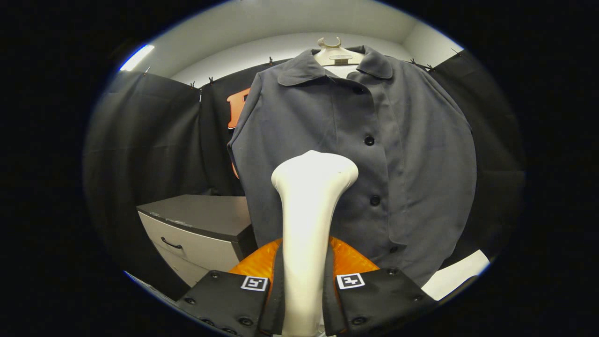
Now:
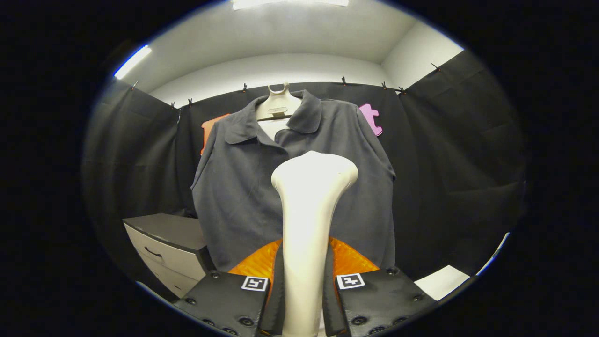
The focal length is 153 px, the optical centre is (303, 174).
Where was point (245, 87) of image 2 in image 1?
[271, 60]
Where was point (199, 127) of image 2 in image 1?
[224, 101]
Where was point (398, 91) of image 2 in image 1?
[427, 68]
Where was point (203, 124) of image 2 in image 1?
[228, 98]
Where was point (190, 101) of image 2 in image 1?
[211, 79]
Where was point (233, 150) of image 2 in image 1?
[291, 92]
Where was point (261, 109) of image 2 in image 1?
[318, 58]
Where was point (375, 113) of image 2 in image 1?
hidden
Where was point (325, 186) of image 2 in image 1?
moved
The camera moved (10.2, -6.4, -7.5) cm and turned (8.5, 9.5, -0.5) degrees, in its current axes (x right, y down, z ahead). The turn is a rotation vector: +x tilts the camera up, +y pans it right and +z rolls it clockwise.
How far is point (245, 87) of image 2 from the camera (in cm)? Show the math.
Match in image 1: (271, 60)
Lens distortion: too large to triangulate
Estimated depth ≈ 109.5 cm
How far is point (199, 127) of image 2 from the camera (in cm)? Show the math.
Match in image 1: (224, 101)
Lens distortion: too large to triangulate
Estimated depth ≈ 103.1 cm
